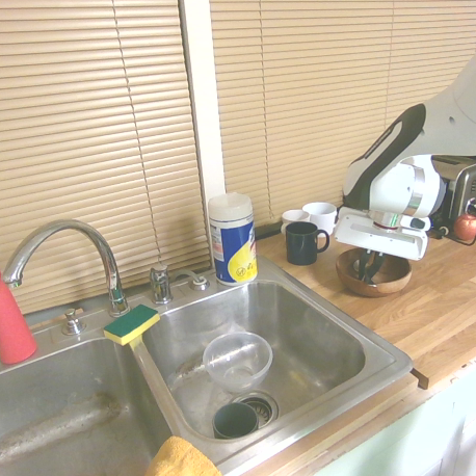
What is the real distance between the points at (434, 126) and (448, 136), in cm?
2.3
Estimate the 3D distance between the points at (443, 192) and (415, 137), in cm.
19.1
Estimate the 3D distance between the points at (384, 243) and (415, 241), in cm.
6.4
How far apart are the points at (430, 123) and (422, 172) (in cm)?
18.6
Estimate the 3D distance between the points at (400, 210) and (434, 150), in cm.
17.8
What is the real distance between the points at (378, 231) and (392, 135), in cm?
31.0
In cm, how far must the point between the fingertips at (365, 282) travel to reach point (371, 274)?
3.2
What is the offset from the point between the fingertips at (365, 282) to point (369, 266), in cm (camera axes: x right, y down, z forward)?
0.0, -4.0, -3.2
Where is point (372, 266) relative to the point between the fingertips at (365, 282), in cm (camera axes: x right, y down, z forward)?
0.7, -4.0, -3.4
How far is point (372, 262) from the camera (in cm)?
93.7
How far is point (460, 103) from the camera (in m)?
0.53
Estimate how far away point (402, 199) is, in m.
0.73
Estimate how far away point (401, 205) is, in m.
0.74
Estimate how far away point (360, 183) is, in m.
0.72
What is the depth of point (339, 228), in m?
0.91
